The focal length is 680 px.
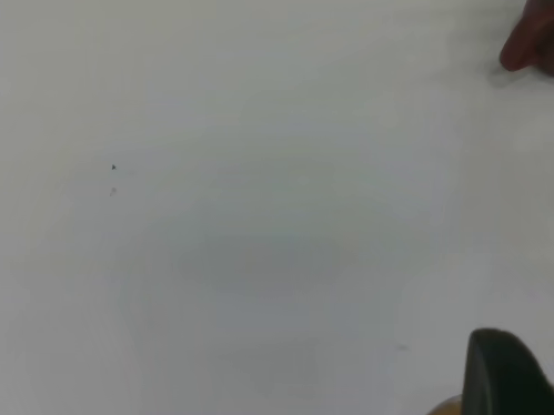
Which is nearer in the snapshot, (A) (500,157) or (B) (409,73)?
(A) (500,157)

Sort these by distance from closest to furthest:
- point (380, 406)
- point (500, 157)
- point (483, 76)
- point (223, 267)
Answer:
1. point (380, 406)
2. point (223, 267)
3. point (500, 157)
4. point (483, 76)

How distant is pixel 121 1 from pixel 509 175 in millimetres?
376

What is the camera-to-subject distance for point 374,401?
0.46 meters

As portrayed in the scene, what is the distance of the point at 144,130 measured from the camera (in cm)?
56.8

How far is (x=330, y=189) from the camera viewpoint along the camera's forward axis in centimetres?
53.6

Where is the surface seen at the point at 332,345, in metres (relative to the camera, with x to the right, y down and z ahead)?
(0.039, 0.098, 0.479)

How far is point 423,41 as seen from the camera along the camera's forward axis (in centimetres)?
59.9

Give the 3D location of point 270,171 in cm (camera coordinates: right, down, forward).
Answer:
(-0.5, -2.9, 54.6)

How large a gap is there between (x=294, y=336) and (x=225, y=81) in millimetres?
234

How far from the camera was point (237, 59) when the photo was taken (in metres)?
0.60

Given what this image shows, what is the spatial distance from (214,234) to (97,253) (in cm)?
8.9

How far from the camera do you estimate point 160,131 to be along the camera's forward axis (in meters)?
0.57

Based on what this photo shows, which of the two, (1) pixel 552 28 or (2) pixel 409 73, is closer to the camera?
(1) pixel 552 28

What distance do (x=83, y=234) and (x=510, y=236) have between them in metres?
0.32

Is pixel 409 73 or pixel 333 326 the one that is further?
pixel 409 73

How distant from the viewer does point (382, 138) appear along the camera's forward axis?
0.56m

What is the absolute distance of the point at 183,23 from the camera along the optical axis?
0.62 m

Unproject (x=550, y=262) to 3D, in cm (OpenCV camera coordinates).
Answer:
(20.2, 4.1, 50.0)

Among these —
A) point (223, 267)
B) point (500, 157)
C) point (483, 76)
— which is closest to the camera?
point (223, 267)

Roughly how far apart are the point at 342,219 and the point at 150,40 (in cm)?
24.2

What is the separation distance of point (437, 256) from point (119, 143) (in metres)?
0.27

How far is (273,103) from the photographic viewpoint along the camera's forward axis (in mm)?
575
